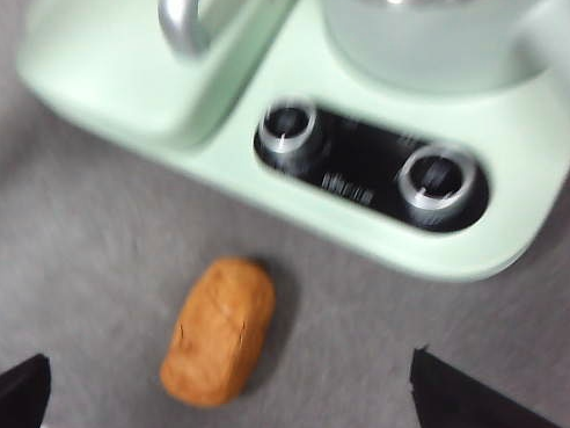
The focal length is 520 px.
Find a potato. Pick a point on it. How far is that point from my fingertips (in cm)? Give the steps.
Where the fingertips would meet: pixel (233, 369), depth ≈ 12.3 cm
Potato: pixel (221, 326), depth ≈ 30.0 cm
Ahead = object depth − fingertip depth = 30.0 − 12.3 = 17.7 cm
Right of the fingertips ≈ -0.5 cm
Down from the fingertips ≈ 1.8 cm
Total distance = √(ahead² + right² + down²) = √(17.7² + (-0.5)² + 1.8²) = 17.8 cm
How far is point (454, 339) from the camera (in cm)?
29.8
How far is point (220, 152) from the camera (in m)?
0.32
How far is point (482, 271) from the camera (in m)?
0.26
